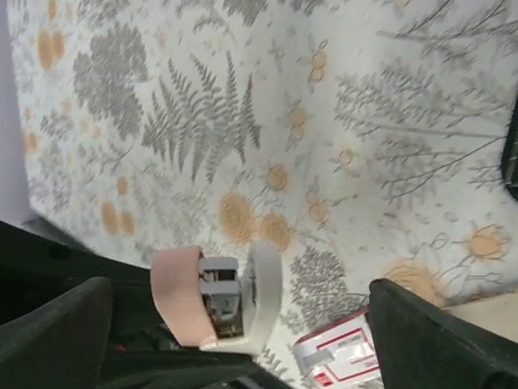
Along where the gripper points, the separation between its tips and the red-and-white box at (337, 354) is 4.8 cm.
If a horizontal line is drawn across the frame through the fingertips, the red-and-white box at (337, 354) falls below it.
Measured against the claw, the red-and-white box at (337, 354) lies right.
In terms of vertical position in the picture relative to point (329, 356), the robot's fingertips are further up.
